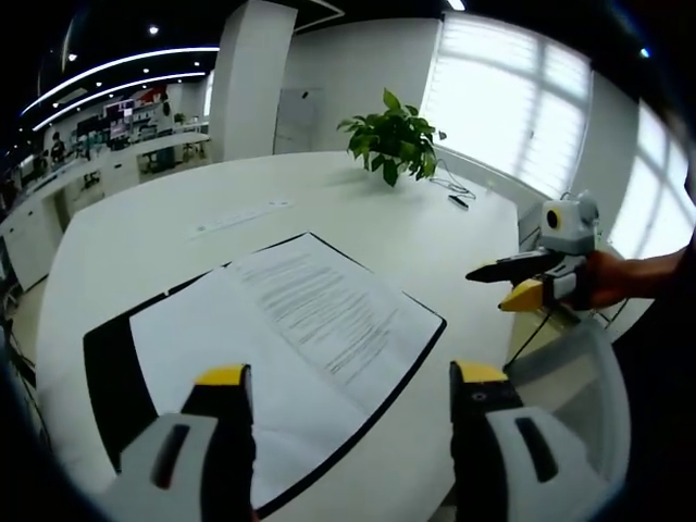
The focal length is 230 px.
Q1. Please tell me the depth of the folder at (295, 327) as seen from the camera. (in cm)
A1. approximately 26.9 cm

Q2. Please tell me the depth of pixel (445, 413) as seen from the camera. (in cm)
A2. approximately 20.7 cm

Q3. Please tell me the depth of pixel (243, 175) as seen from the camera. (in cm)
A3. approximately 72.7 cm

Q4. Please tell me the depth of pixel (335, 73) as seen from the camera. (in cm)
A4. approximately 227.2 cm

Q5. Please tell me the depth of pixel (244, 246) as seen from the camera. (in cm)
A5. approximately 39.8 cm

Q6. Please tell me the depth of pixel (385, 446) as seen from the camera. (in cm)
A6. approximately 17.3 cm

